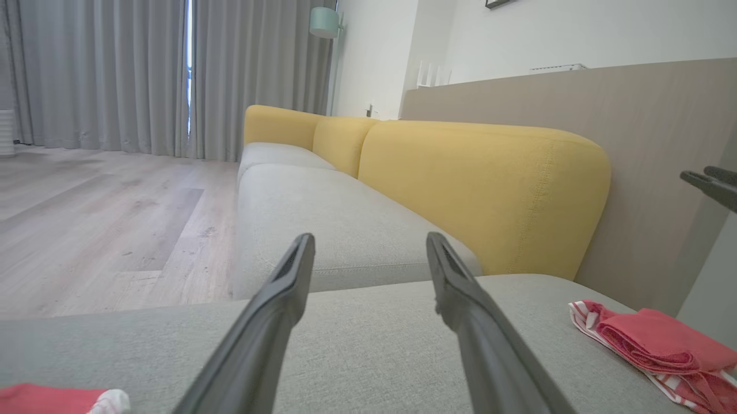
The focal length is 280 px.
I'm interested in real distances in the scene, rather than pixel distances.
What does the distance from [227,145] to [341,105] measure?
1368 millimetres

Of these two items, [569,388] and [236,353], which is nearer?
[236,353]

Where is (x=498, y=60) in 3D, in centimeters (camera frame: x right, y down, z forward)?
(67.8, -83.4, 144.2)

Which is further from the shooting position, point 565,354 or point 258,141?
point 258,141

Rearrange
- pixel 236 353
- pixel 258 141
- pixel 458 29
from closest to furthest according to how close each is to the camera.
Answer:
pixel 236 353 → pixel 458 29 → pixel 258 141

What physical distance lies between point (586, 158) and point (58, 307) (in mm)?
1457

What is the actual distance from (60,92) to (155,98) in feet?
2.582

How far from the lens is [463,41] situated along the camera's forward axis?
168.1 cm

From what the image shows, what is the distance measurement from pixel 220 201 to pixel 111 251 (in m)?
0.808

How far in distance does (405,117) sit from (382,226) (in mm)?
1309

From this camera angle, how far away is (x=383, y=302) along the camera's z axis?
378mm

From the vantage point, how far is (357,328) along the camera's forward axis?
1.031ft

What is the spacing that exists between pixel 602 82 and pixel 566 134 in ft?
0.907

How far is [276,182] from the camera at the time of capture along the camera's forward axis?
1.010m

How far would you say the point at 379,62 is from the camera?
2.116 meters

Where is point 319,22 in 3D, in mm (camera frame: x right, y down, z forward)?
(-471, -1904, 2663)

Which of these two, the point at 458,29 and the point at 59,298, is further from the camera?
the point at 458,29

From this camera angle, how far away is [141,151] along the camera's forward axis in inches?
111.66

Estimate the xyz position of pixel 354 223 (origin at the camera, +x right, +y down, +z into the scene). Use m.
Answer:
(-0.033, 0.011, 0.697)

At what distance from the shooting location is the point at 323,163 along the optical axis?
1.821m

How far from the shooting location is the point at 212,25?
9.026ft

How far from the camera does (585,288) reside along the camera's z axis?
0.562m

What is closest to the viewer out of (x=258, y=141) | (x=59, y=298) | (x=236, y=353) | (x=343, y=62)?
(x=236, y=353)
